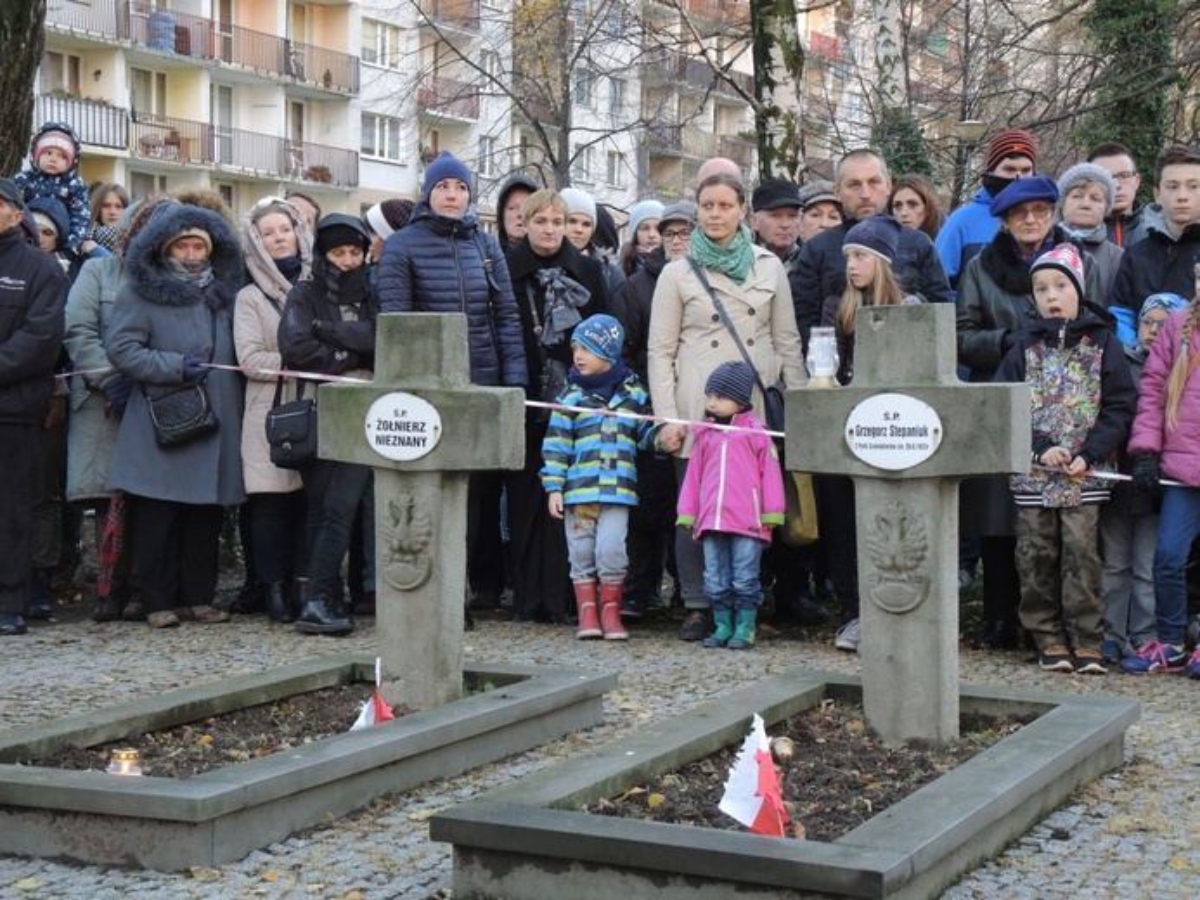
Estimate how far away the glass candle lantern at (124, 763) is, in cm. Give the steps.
Endpoints: (105, 769), (142, 769)
True size ≈ 12.8 cm
Size in pixels = 142 − 105 = 37 px
Focal length ≈ 1930 px
Depth = focal length × true size ÷ size in pixels = 1930 × 12.8 ÷ 37 = 667.7 cm
